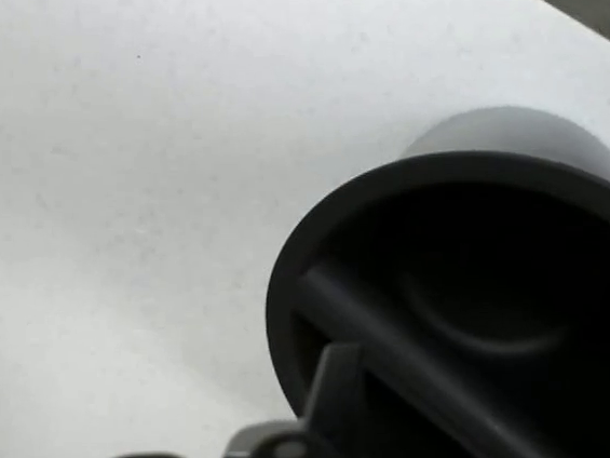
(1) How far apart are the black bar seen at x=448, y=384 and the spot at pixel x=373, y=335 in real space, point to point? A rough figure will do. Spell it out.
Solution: Thirty-five millimetres.
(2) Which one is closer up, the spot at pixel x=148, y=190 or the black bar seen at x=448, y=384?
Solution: The black bar seen at x=448, y=384.
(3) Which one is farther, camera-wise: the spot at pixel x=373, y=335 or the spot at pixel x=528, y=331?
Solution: The spot at pixel x=528, y=331.
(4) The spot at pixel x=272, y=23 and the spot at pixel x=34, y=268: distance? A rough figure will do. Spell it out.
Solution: Two hundred sixteen millimetres.
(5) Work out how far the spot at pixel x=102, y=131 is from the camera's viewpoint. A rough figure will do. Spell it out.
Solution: Four hundred sixty-nine millimetres.
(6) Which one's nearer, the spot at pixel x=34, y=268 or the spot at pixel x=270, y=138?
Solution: The spot at pixel x=270, y=138.
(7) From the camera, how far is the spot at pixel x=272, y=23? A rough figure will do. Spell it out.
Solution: Four hundred twenty-one millimetres.
